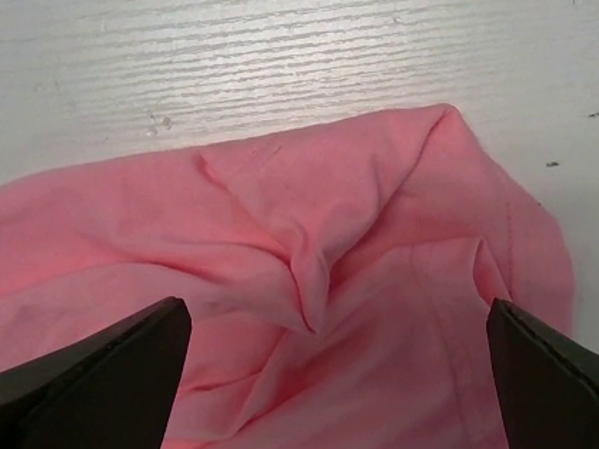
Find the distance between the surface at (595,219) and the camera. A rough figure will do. 0.19 metres
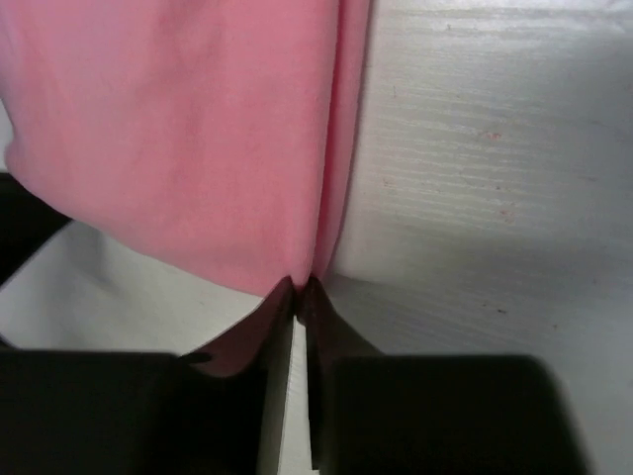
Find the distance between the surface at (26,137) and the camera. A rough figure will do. 0.19 metres
